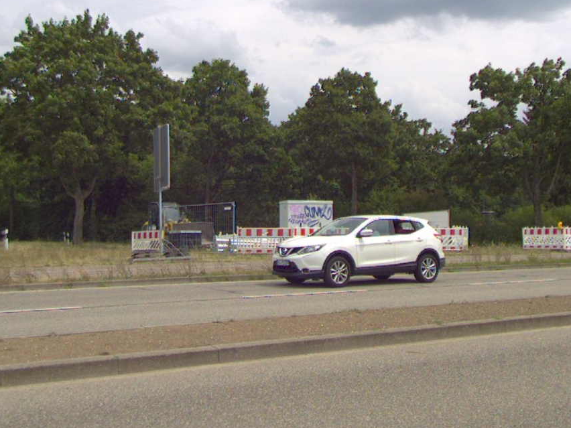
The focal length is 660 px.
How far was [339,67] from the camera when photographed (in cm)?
4581

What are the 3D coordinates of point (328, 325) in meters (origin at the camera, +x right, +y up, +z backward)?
(0.46, -1.18, -7.34)

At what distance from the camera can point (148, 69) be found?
41.1m

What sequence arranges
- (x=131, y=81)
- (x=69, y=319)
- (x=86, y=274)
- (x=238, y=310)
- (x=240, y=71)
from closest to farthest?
(x=69, y=319)
(x=238, y=310)
(x=86, y=274)
(x=131, y=81)
(x=240, y=71)

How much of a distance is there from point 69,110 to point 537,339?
1326 inches

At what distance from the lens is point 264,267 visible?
17.4 metres

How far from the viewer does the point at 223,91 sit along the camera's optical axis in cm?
4898

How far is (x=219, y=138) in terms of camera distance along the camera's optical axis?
56.9 meters

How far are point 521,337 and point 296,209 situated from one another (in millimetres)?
18013

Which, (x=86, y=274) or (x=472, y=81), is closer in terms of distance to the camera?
(x=86, y=274)

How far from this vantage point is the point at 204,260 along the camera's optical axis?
64.4 ft

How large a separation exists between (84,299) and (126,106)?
30.1 meters

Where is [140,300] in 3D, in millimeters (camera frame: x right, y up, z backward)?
(-2422, -1377, -10786)

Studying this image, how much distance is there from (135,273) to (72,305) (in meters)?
5.33

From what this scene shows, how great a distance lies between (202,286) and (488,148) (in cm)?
3177

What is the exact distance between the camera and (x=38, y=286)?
44.1 ft

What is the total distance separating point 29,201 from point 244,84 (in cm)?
2773

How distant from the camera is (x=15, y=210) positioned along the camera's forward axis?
66805 mm

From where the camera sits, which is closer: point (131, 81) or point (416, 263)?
point (416, 263)

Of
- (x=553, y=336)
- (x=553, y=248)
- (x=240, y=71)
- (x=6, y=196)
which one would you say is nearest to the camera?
(x=553, y=336)

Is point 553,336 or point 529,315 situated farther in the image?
point 529,315

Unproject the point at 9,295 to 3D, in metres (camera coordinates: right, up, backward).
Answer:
(-4.88, -1.39, -11.29)

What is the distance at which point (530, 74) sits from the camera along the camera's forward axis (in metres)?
43.3
